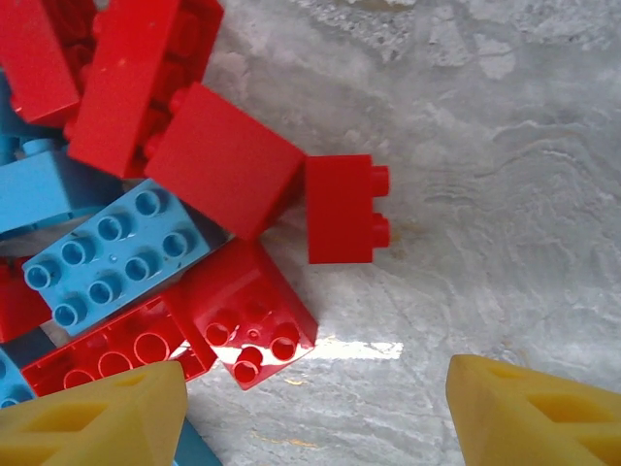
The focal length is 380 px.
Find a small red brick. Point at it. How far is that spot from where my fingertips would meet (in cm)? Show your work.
Where the fingertips would meet: pixel (316, 376), depth ≈ 9.3 cm
Small red brick: pixel (340, 209), depth ≈ 10.9 cm
Forward = object depth - fingertip depth = 10.9 - 9.3 = 1.6 cm
Right of the fingertips ≈ 0.7 cm
Down from the fingertips ≈ -4.2 cm
Straight-line distance = √(forward² + right² + down²) = √(1.6² + 0.7² + (-4.2)²) = 4.5 cm
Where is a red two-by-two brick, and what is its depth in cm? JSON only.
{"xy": [247, 324], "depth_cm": 13.1}
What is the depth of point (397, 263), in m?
0.142
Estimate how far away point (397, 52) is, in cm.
13.1
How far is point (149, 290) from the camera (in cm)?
13.8
